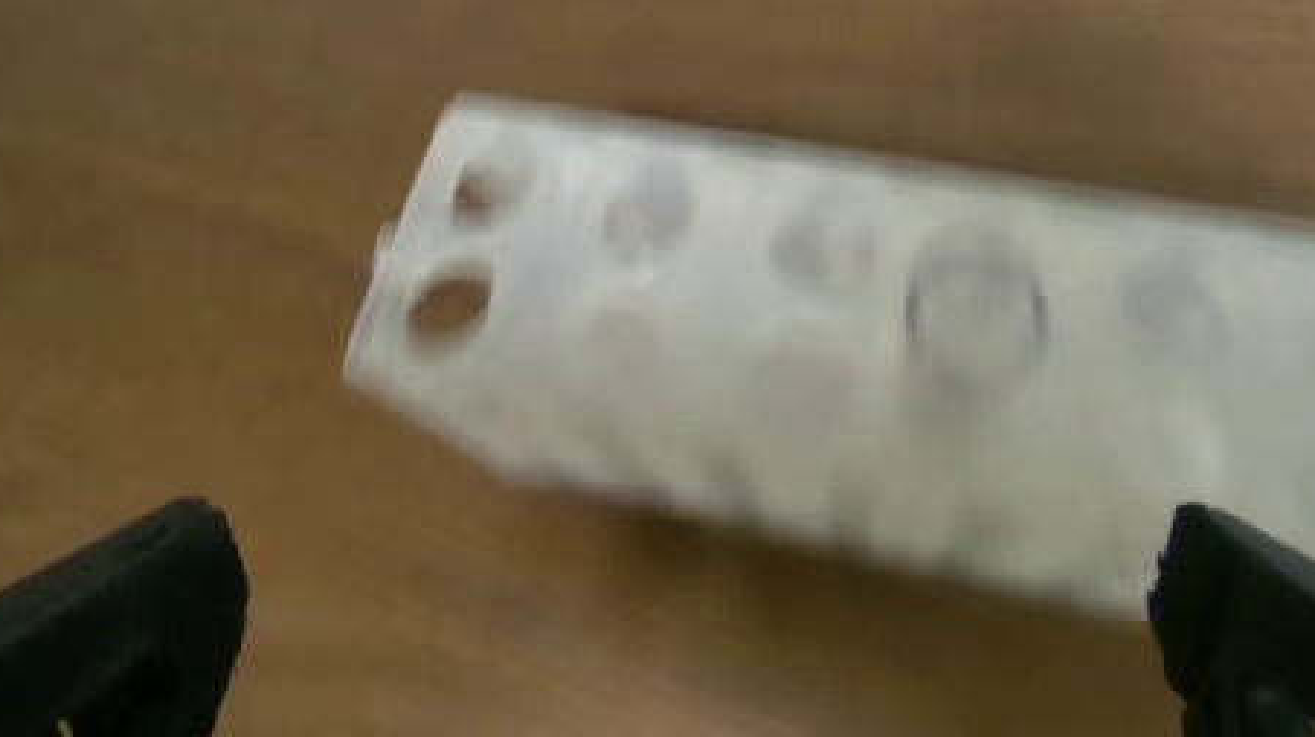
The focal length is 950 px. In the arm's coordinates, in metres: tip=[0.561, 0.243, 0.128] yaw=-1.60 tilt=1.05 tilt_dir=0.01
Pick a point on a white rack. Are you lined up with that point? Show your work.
White rack: pixel (933, 393)
Spot straight below the gripper: (779, 649)
Gap right in the picture ≈ 0.029 m
Gap up in the picture ≈ 0.033 m
Picture right, in the arm's axes = (cos(yaw), sin(yaw)) = (cos(-1.60), sin(-1.60)) = (-0.029, -1.000)
Picture up, in the arm's axes = (-sin(yaw), cos(yaw)) = (1.000, -0.029)
Move = gap right × picture right + gap up × picture up = 0.029 × (-0.029, -1.000) + 0.033 × (1.000, -0.029) = (0.032, -0.030) m
New position = tip + move = (0.561, 0.243) + (0.032, -0.030) = (0.593, 0.213) m
Length of the move = √(0.032² + (-0.030)²) = 0.044 m
Lined up (within 0.02 m)? 0.044 ≥ 0.02, so no
